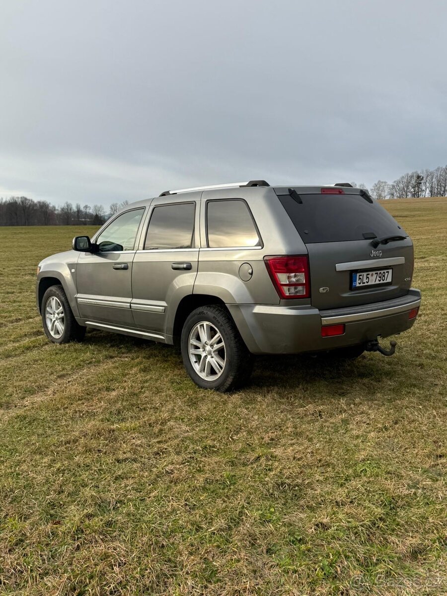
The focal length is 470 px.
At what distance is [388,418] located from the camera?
11.4ft

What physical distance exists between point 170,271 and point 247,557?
2.79 m

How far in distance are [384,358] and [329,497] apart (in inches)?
113

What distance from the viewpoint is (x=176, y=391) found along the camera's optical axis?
4160 millimetres

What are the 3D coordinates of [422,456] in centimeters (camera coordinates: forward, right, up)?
(291, 124, -98)

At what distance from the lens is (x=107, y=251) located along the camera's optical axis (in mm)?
5250

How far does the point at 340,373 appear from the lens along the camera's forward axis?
15.1ft

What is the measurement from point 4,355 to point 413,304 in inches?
179

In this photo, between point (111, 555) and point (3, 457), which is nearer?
point (111, 555)

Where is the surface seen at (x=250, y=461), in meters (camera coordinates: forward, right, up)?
(2.91, 0.16, -1.01)

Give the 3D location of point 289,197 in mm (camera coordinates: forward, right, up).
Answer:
(3793, 536, 814)

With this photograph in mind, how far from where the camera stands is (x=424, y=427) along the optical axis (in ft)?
10.9

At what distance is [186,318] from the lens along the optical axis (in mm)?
4484

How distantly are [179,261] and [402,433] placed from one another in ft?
7.69

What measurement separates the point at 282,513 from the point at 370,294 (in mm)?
2087

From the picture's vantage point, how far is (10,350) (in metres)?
5.72

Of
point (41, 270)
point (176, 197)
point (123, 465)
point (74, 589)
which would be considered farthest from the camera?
point (41, 270)

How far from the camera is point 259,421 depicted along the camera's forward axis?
3490mm

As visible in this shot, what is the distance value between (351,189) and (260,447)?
97.3 inches

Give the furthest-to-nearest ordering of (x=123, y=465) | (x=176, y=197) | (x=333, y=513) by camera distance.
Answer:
1. (x=176, y=197)
2. (x=123, y=465)
3. (x=333, y=513)

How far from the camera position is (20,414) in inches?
144

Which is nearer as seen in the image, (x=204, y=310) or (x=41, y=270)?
(x=204, y=310)

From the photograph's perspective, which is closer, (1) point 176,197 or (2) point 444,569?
(2) point 444,569
